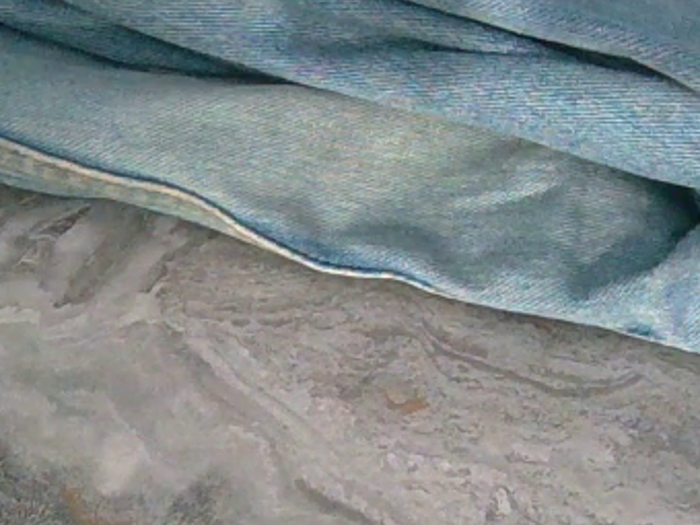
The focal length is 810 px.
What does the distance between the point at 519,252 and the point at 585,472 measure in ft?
0.176

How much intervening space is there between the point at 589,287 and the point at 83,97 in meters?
0.132

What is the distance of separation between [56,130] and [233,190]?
0.157 ft

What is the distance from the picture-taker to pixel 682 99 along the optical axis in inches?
6.95

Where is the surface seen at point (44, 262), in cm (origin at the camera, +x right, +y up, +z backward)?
(-8.2, 0.0, -21.1)

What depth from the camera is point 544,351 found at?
19.6 cm

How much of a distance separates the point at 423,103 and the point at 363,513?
0.095 metres

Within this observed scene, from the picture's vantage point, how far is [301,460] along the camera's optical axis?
17.4 cm

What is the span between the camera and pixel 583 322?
0.624ft

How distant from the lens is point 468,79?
190mm

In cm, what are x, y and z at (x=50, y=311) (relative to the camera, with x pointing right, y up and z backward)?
(-7.6, -1.2, -20.0)

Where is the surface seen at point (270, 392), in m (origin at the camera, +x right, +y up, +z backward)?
(-0.019, -0.030, -0.186)

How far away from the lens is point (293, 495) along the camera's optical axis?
0.168 meters

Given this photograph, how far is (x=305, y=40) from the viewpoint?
0.201 m

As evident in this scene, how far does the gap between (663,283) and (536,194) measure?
1.46 inches

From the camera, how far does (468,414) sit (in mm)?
183

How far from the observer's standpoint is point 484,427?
18.1 cm

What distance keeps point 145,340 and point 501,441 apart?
0.287ft
